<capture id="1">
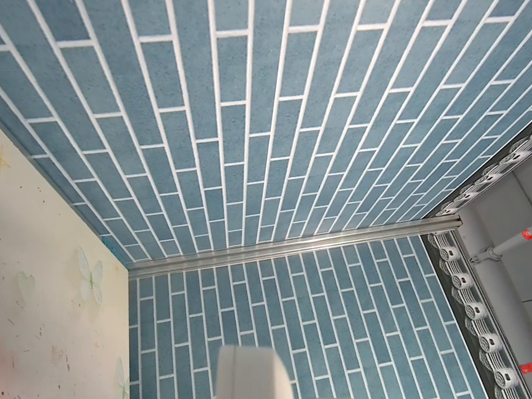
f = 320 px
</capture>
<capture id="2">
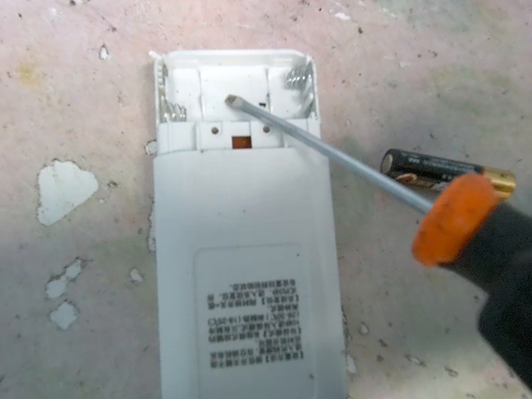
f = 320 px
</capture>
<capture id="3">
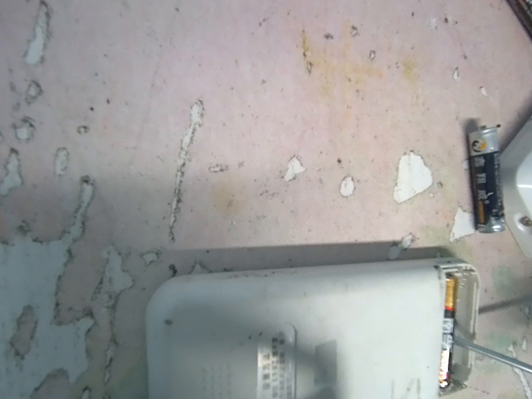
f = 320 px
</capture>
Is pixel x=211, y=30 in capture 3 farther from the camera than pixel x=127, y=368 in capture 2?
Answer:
Yep
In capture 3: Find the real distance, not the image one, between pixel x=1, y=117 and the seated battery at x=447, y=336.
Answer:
16.5 centimeters
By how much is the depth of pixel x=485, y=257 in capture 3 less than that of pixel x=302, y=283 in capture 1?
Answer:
69.0 centimeters
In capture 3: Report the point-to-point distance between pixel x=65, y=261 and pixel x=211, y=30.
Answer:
8.0 centimeters
